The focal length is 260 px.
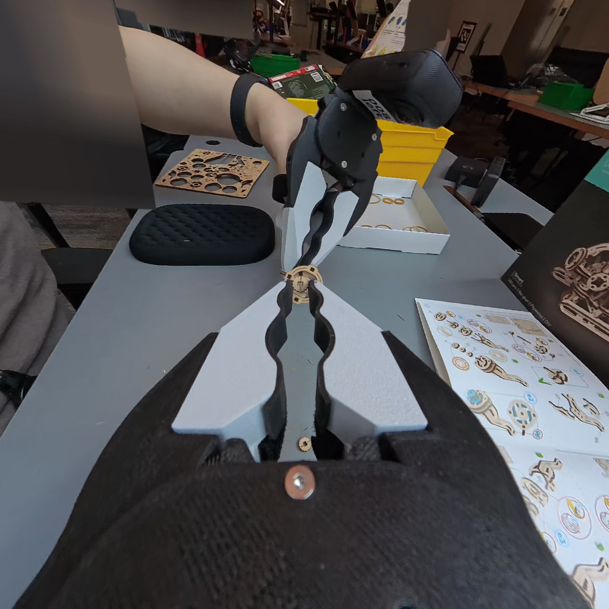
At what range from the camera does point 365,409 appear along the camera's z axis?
2.68 inches

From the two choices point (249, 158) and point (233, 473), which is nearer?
point (233, 473)

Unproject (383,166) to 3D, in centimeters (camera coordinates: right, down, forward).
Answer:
(15.0, -26.2, 48.5)

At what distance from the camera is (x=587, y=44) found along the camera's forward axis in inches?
190.85

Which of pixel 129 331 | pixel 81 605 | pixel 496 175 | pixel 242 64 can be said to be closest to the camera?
pixel 81 605

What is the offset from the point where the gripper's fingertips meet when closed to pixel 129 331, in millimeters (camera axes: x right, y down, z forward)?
(-170, 40, 97)

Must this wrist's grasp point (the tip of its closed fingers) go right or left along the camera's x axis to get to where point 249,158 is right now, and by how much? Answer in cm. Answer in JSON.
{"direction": "left", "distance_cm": 12.1}

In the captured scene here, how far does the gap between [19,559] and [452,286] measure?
1.422 feet

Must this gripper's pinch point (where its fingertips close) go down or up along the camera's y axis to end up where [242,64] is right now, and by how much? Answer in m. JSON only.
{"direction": "up", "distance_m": 1.059}

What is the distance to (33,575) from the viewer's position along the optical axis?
14.1 cm

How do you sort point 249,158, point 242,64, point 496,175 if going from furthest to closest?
1. point 242,64
2. point 249,158
3. point 496,175

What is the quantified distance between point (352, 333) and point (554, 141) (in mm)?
2483

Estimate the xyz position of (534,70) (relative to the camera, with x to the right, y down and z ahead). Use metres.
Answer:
(1.676, -1.704, 1.858)

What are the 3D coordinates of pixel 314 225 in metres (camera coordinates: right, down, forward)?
(0.011, -0.083, 0.269)

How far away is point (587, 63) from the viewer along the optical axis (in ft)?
6.92

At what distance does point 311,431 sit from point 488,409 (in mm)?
147

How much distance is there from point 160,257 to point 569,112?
2.32 metres

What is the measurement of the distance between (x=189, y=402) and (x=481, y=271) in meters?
0.41

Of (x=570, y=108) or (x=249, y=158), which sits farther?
(x=570, y=108)

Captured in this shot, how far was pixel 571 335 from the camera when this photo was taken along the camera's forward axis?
26.5 centimetres

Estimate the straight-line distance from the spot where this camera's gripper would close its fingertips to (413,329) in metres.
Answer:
0.18

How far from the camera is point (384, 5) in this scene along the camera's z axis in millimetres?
3149

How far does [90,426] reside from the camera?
0.19 metres

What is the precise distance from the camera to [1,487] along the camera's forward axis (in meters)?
0.17

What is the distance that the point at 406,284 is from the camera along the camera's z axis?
0.33 metres

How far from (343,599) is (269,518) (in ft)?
0.05

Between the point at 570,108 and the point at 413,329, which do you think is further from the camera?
the point at 570,108
